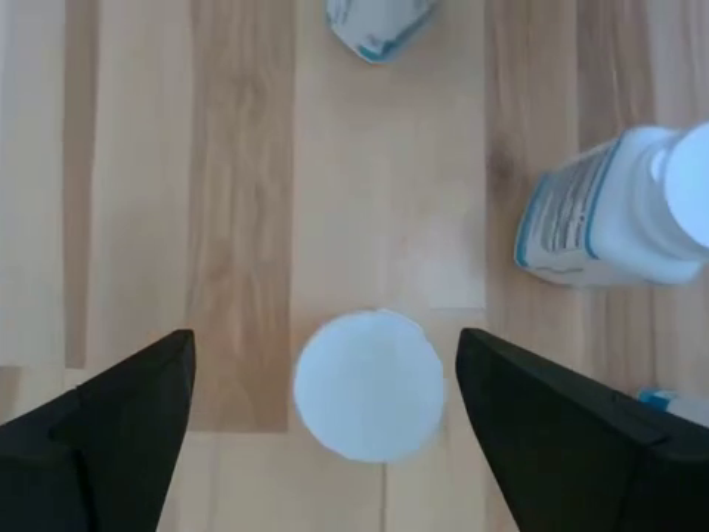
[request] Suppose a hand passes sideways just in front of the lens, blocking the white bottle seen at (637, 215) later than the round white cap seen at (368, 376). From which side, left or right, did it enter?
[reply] Left
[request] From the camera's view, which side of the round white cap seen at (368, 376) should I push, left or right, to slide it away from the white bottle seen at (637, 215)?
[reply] Right
